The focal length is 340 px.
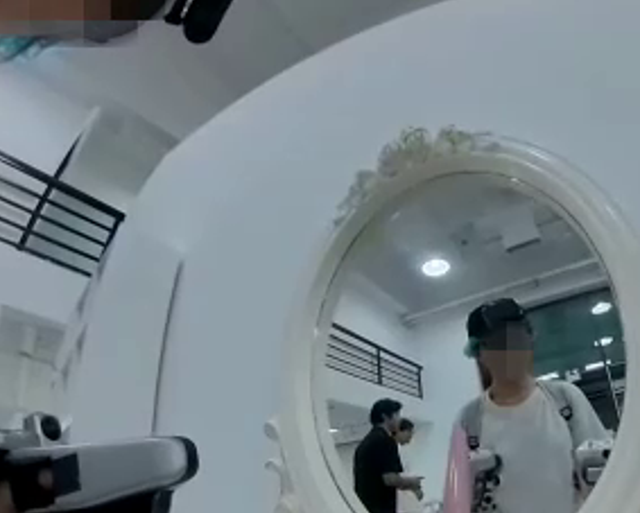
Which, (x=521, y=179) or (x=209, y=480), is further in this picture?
(x=209, y=480)

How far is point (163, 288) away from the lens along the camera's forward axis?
1.285 m

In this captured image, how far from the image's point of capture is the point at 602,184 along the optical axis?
32.9cm

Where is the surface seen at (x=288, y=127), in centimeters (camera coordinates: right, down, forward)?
(-11.7, -42.8, 123.8)

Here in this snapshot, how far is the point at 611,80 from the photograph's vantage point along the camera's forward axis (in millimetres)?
414

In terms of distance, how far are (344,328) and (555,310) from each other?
34.5cm

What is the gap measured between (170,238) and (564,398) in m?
1.718

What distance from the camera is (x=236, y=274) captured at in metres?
0.971

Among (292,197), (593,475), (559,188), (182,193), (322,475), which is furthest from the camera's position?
(182,193)

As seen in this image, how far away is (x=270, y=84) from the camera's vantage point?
71.44 inches

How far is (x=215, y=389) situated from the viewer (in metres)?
0.808

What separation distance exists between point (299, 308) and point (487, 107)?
0.477m

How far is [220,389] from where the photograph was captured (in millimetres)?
793

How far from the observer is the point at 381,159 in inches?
24.29

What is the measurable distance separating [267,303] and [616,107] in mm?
735

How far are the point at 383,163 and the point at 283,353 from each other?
1.191ft

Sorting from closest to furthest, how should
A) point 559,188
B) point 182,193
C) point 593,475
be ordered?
1. point 593,475
2. point 559,188
3. point 182,193

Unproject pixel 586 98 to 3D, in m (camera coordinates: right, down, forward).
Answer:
(0.368, -0.278, 0.427)

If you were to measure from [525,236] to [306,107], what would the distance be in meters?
0.983

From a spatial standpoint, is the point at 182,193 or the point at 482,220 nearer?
the point at 482,220

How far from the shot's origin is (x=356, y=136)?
84.7 centimetres

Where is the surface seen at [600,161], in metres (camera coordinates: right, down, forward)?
(0.333, -0.150, 0.351)

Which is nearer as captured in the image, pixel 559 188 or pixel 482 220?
pixel 559 188
